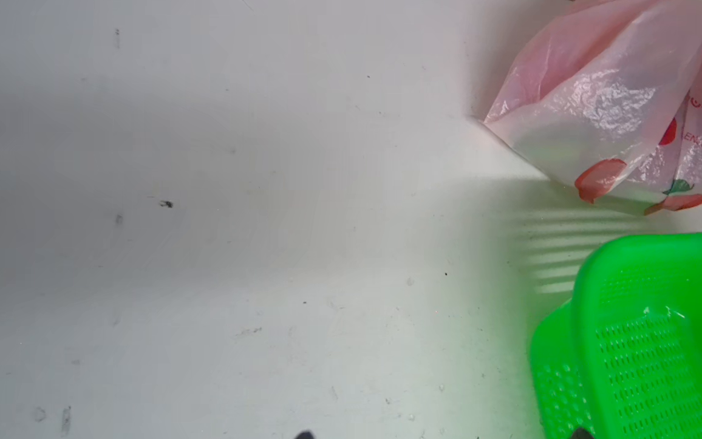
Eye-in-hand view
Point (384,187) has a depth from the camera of 0.315 metres.
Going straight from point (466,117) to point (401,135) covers 0.071 metres.
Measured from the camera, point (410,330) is 0.281 metres away.
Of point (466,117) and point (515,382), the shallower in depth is point (515,382).
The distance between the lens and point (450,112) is 0.357 metres.
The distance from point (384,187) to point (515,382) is 0.169 metres.
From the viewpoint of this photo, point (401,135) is 0.335 metres away.
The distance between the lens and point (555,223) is 0.346 metres.
